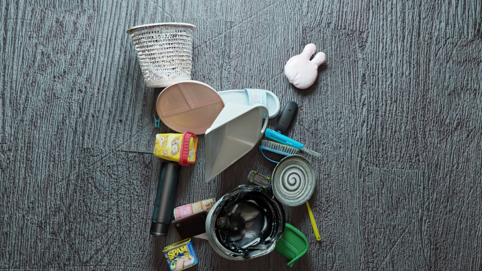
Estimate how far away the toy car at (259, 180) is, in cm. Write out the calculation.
Edges: (248, 175), (271, 184)
Real size parallel to the image plane ≈ 8.8 cm
Size in the image = √((271 − 248)² + (184 − 175)²) = 25 px
Focal length ≈ 350 px
Depth = focal length × real size / size in the image = 350 × 8.8 / 25 = 123.2 cm
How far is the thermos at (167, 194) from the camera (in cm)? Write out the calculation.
Edges: (172, 161), (158, 236)
Real size parallel to the image plane ≈ 25.9 cm
Size in the image = √((172 − 158)² + (236 − 161)²) = 76 px
Depth = focal length × real size / size in the image = 350 × 25.9 / 76 = 119.3 cm
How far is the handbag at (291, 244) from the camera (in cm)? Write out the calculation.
Edges: (284, 224), (308, 249)
Real size parallel to the image plane ≈ 11.6 cm
Size in the image = √((308 − 284)² + (249 − 224)²) = 35 px
Depth = focal length × real size / size in the image = 350 × 11.6 / 35 = 116.0 cm
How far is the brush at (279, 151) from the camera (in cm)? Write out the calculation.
Edges: (261, 140), (298, 152)
Real size parallel to the image plane ≈ 13.5 cm
Size in the image = √((298 − 261)² + (152 − 140)²) = 39 px
Depth = focal length × real size / size in the image = 350 × 13.5 / 39 = 121.2 cm
